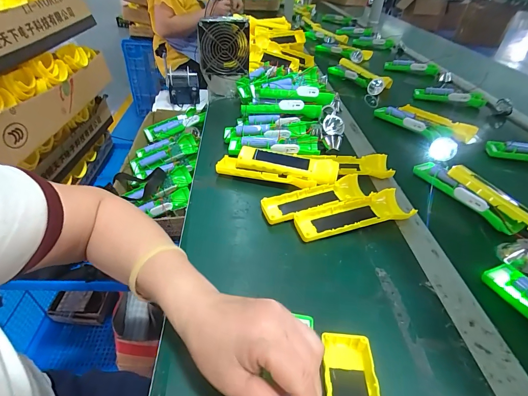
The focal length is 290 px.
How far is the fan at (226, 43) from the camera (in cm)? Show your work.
Edge pixels: (223, 16), (223, 76)
Real span ≈ 14.6 cm
Apparent span = 76 − 16 = 60 px
Distance = focal length × real span ÷ apparent span = 290 × 14.6 ÷ 60 = 70.6 cm
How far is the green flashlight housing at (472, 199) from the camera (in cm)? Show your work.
Edge pixels: (418, 164), (519, 231)
Real span ≈ 19.0 cm
Apparent span = √((519 − 418)² + (231 − 164)²) = 121 px
Distance = focal length × real span ÷ apparent span = 290 × 19.0 ÷ 121 = 45.5 cm
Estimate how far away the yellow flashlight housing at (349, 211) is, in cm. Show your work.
Edge pixels: (300, 236), (415, 209)
Real span ≈ 16.6 cm
Apparent span = √((415 − 300)² + (236 − 209)²) = 118 px
Distance = focal length × real span ÷ apparent span = 290 × 16.6 ÷ 118 = 40.8 cm
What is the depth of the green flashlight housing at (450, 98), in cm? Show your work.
Edge pixels: (413, 91), (486, 101)
Real span ≈ 19.8 cm
Apparent span = √((486 − 413)² + (101 − 91)²) = 74 px
Distance = focal length × real span ÷ apparent span = 290 × 19.8 ÷ 74 = 77.6 cm
